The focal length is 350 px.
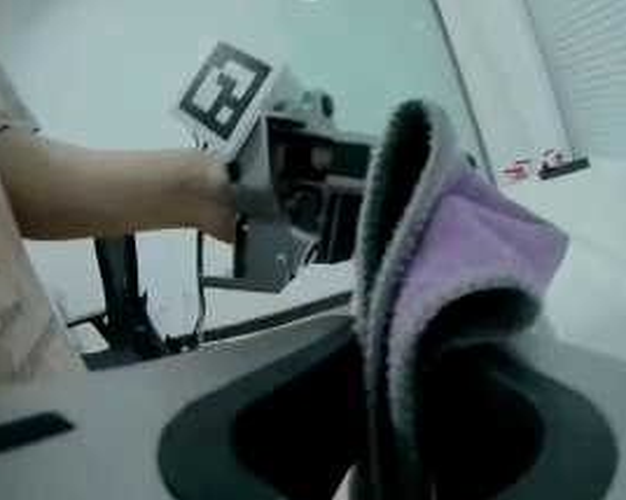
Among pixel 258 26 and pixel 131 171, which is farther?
pixel 258 26

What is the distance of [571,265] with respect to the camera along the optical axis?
376 millimetres

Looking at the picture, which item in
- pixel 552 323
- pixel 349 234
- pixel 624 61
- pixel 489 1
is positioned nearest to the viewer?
pixel 349 234

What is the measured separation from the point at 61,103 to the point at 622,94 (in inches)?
121.22

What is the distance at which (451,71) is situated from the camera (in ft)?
5.183

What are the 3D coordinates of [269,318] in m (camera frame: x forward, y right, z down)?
(2.341, -0.273, 0.435)

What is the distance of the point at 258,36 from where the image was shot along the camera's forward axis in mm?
1822

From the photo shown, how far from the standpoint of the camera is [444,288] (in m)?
0.072

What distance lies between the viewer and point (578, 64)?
572mm

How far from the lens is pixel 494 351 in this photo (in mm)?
81

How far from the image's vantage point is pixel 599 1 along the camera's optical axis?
0.412m

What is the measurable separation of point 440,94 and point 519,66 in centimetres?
55.8

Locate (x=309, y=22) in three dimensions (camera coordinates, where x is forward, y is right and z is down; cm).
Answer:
(171.1, -6.6, -124.9)

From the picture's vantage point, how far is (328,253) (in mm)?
256

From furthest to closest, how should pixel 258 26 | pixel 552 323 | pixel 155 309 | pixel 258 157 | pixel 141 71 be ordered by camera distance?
pixel 155 309 > pixel 141 71 > pixel 258 26 > pixel 552 323 > pixel 258 157

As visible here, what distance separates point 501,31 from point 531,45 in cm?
115.0

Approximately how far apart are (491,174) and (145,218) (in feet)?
6.062

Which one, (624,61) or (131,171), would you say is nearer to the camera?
(131,171)

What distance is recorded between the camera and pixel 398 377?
0.082 m

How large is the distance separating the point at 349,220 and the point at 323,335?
0.157 m

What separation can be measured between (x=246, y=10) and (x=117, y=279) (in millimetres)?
1596

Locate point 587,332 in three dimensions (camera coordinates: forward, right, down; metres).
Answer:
(0.278, 0.246, 0.094)
